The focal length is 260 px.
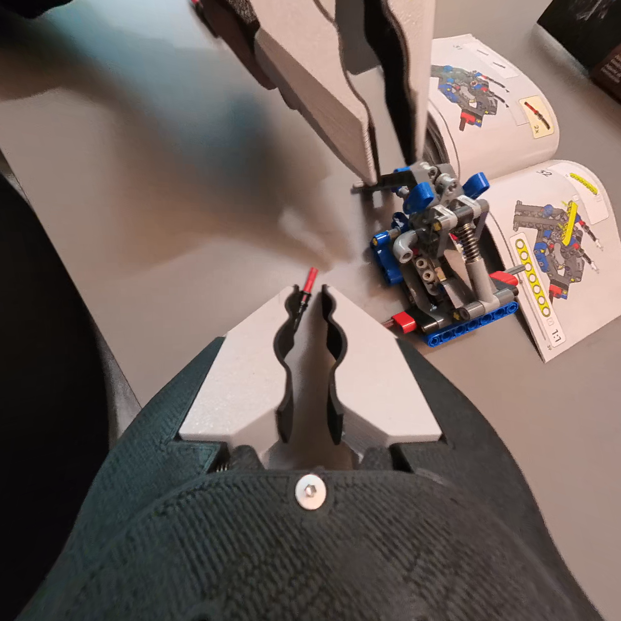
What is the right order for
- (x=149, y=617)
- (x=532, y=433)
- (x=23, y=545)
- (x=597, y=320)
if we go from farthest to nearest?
1. (x=597, y=320)
2. (x=532, y=433)
3. (x=23, y=545)
4. (x=149, y=617)

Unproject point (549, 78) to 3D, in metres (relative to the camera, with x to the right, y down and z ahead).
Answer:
(0.216, -0.210, 0.235)

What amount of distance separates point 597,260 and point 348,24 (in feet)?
0.73

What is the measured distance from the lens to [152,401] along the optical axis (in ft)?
0.23

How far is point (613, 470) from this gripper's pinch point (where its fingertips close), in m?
0.22

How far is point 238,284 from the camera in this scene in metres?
0.15

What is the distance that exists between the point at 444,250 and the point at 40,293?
198 millimetres

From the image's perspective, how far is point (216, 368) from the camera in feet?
0.27

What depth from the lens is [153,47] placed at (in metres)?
0.18

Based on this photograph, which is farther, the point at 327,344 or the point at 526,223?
the point at 526,223

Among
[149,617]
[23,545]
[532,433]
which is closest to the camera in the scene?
[149,617]

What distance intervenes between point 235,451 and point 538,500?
19.4 cm

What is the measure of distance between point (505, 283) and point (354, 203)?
0.10 m

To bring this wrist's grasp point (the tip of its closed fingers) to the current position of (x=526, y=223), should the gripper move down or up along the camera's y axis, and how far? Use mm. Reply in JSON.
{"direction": "up", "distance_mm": 45}

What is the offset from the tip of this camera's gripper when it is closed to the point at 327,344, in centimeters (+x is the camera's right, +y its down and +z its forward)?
(0.7, 2.9, -4.3)

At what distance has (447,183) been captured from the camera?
4.82 inches

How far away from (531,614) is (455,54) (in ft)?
1.04

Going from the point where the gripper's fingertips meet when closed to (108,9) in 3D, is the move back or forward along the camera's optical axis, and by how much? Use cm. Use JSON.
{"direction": "forward", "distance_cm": 2.5}

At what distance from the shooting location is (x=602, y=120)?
23.4 cm

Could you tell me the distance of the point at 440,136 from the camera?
17.9 cm

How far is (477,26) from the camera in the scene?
0.770 ft

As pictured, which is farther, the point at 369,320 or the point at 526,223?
the point at 526,223

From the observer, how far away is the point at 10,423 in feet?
0.33

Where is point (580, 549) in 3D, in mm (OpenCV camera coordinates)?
(155, 137, 150)

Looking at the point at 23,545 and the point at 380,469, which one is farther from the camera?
the point at 23,545

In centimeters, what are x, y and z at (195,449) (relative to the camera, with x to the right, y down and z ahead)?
(-2.6, 3.2, 6.0)

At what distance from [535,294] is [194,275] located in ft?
0.72
